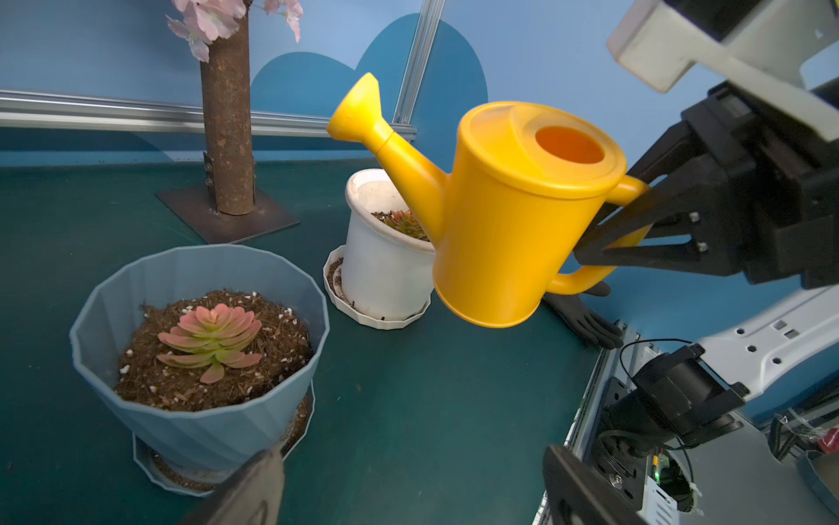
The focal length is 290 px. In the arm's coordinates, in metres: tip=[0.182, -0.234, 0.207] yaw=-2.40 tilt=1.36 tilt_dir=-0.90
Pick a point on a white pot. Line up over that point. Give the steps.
White pot: pixel (386, 268)
Going straight down, the gripper lands: below the picture
Gap right in the picture ~ 0.003 m
Gap up in the picture ~ 0.230 m
Picture right, in the arm's axes = (cos(yaw), sin(yaw)) = (cos(-2.40), sin(-2.40)) = (-0.737, -0.675)
Picture up, in the arm's axes = (-sin(yaw), cos(yaw)) = (0.675, -0.737)
Move = gap right * picture right + gap up * picture up = 0.003 * (-0.737, -0.675) + 0.230 * (0.675, -0.737) = (0.153, -0.172) m
Target = tip + move = (0.182, -0.234) + (0.153, -0.172) = (0.335, -0.406) m
Length of the move = sqrt(0.153**2 + (-0.172)**2) = 0.230 m
Already lined up (within 0.02 m)? 0.230 >= 0.02, so no
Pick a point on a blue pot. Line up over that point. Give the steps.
Blue pot: pixel (213, 438)
Going straight down, the gripper lands: below the picture
Gap right in the picture ~ -0.085 m
Gap up in the picture ~ 0.036 m
Picture right, in the arm's axes = (cos(yaw), sin(yaw)) = (cos(-2.40), sin(-2.40)) = (-0.737, -0.675)
Picture up, in the arm's axes = (-sin(yaw), cos(yaw)) = (0.675, -0.737)
Move = gap right * picture right + gap up * picture up = -0.085 * (-0.737, -0.675) + 0.036 * (0.675, -0.737) = (0.087, 0.031) m
Target = tip + move = (0.182, -0.234) + (0.087, 0.031) = (0.269, -0.203) m
Length of the move = sqrt(0.087**2 + 0.031**2) = 0.092 m
Already lined up (within 0.02 m)? 0.092 >= 0.02, so no
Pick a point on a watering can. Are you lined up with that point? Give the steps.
Watering can: pixel (505, 214)
Going straight down, the gripper lands: below the picture
Gap right in the picture ~ 0.033 m
Gap up in the picture ~ 0.097 m
Picture right, in the arm's axes = (cos(yaw), sin(yaw)) = (cos(-2.40), sin(-2.40)) = (-0.737, -0.675)
Picture up, in the arm's axes = (-sin(yaw), cos(yaw)) = (0.675, -0.737)
Move = gap right * picture right + gap up * picture up = 0.033 * (-0.737, -0.675) + 0.097 * (0.675, -0.737) = (0.041, -0.094) m
Target = tip + move = (0.182, -0.234) + (0.041, -0.094) = (0.223, -0.328) m
Length of the move = sqrt(0.041**2 + (-0.094)**2) = 0.103 m
Lined up (within 0.02 m)? 0.103 >= 0.02, so no
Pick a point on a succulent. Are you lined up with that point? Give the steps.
Succulent: pixel (211, 334)
Going straight down, the gripper lands: below the picture
Gap right in the picture ~ -0.115 m
Gap up in the picture ~ 0.095 m
Picture right, in the arm's axes = (cos(yaw), sin(yaw)) = (cos(-2.40), sin(-2.40)) = (-0.737, -0.675)
Picture up, in the arm's axes = (-sin(yaw), cos(yaw)) = (0.675, -0.737)
Move = gap right * picture right + gap up * picture up = -0.115 * (-0.737, -0.675) + 0.095 * (0.675, -0.737) = (0.149, 0.008) m
Target = tip + move = (0.182, -0.234) + (0.149, 0.008) = (0.331, -0.226) m
Length of the move = sqrt(0.149**2 + 0.008**2) = 0.149 m
Lined up (within 0.02 m)? 0.149 >= 0.02, so no
